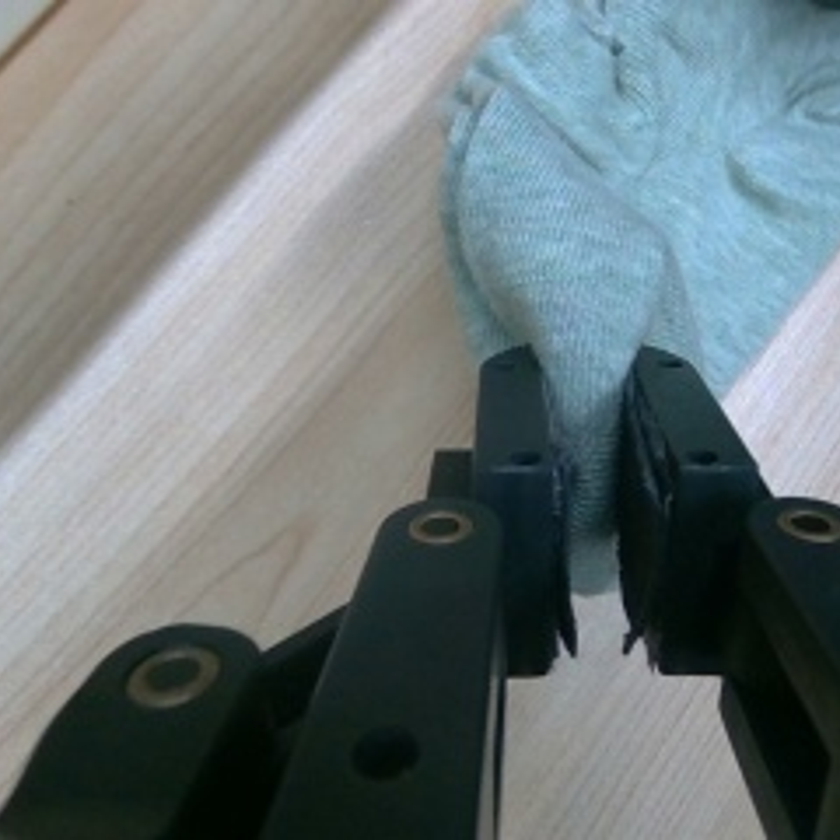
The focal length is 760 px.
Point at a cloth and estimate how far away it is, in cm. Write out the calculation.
Position in the image: (670, 127)
Endpoints: (453, 119), (773, 334)
Apparent size = √((773 - 453)² + (334 - 119)²) = 386 px
Real size ≈ 7.9 cm
Depth = focal length × real size / apparent size = 760 × 7.9 / 386 = 15.6 cm
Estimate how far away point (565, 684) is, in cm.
15.0
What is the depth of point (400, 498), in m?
0.144
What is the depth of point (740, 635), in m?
0.079
